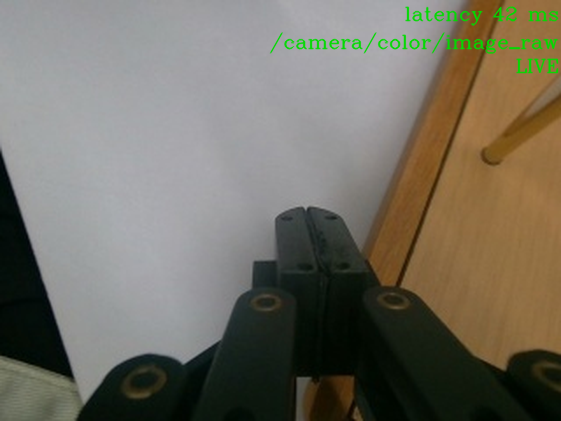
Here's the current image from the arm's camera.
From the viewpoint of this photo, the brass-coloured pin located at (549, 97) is 6.9 centimetres away.
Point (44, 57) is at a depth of 14.0 centimetres.
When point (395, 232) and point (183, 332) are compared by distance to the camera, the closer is point (395, 232).
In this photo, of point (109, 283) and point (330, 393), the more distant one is point (109, 283).
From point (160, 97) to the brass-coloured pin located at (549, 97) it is 11.5 centimetres.
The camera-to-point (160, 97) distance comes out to 13.6 centimetres.
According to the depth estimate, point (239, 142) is 13.2 centimetres from the camera.
